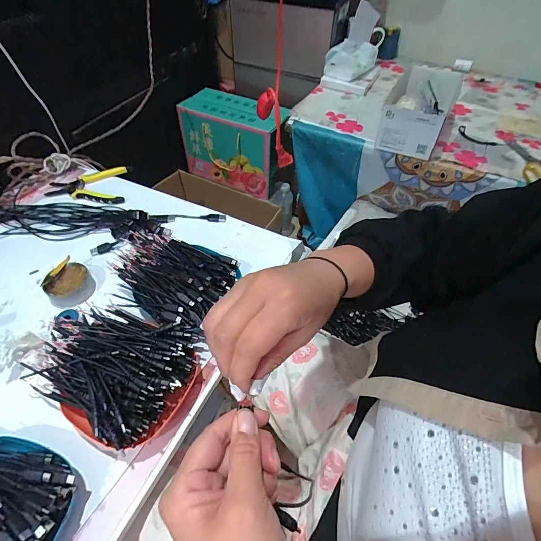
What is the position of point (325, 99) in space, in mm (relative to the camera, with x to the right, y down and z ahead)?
(146, -455, 873)

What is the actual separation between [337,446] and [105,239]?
48.5 cm

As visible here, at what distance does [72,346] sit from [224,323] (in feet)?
0.830

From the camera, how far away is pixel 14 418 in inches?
15.23

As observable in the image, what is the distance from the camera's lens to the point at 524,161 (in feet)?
2.288

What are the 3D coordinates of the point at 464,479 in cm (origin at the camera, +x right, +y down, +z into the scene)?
(12.3, 13.2, 20.7)

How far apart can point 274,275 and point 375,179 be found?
2.169ft

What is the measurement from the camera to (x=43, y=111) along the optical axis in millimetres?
649

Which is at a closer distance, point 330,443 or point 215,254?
point 330,443

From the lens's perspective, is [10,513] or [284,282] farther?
[10,513]

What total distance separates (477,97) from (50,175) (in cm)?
106.1

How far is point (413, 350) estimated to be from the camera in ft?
1.167

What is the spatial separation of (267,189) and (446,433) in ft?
2.958

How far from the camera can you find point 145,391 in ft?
1.115

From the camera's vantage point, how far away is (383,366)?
1.245ft

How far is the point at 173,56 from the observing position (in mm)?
941

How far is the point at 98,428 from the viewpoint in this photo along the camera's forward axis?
0.327 m

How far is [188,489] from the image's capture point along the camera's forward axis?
194mm

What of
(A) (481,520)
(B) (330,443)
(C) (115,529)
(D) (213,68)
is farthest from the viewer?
(D) (213,68)

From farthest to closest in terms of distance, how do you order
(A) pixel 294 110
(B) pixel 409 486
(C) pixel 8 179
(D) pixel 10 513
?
1. (A) pixel 294 110
2. (C) pixel 8 179
3. (D) pixel 10 513
4. (B) pixel 409 486

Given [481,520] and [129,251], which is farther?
[129,251]

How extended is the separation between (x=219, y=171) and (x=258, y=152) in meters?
0.173

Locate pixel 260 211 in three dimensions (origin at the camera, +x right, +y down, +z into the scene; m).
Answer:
(-0.028, -0.164, 0.914)
